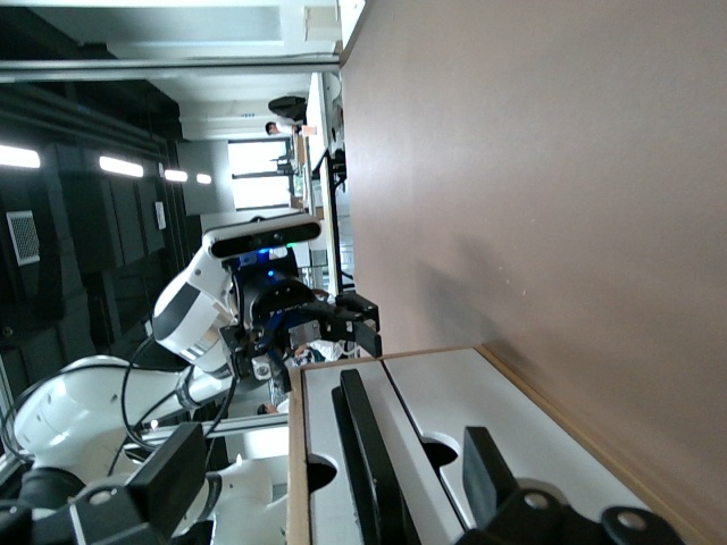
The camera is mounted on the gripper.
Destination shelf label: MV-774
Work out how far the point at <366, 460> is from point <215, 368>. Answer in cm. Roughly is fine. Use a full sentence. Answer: The point at <366, 460> and point <215, 368> are 39 cm apart.
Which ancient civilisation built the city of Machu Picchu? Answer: The Inca built Machu Picchu.
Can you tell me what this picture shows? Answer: It is a sideways view of a white robot arm with a black gripper beside a pale cabinet with wood-coloured edges, in a room with a dark ceiling.
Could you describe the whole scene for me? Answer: The view is turned on its side, with a white and black robot arm in the middle and a plain, pale brownish surface filling much of the right. A white-fronted cabinet with wood-coloured edges and dark cut-outs is near the bottom, next to black gripper parts. In the background there are desks, a window, a person and a row of bright lights on a dark ceiling.
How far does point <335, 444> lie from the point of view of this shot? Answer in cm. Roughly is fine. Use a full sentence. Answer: The picture puts point <335, 444> at a depth of 30 cm.
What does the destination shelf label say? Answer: It says MV-774.
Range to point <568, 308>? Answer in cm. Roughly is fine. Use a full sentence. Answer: The camera sees point <568, 308> at a depth of 31 cm.
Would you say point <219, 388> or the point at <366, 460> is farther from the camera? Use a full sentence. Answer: Of the two, point <219, 388> and the point at <366, 460>, the farther is point <219, 388>.
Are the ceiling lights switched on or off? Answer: The ceiling lights are switched on.
